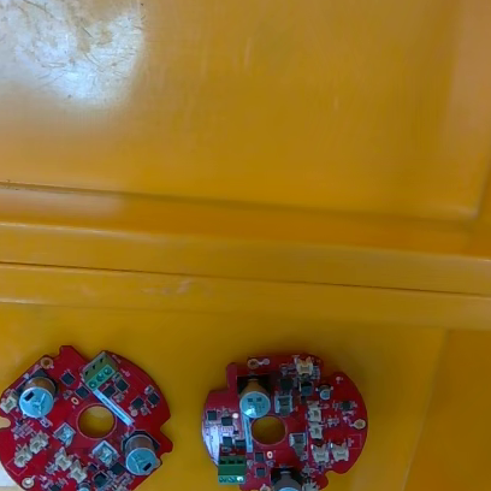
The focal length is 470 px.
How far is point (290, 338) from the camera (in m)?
0.256
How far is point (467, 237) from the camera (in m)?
0.215
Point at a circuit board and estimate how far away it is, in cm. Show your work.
Position in the image: (45, 444)
Opposite edges: (23, 487), (140, 370)
Span in the image = √((140 − 23)² + (487 − 370)²) = 165 px
Actual span ≈ 9.1 cm
Distance from the camera = focal length × actual span ÷ span in the image = 470 × 9.1 ÷ 165 = 25.9 cm
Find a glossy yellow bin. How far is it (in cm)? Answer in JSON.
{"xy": [183, 155], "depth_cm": 22.2}
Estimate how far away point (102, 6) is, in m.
0.200
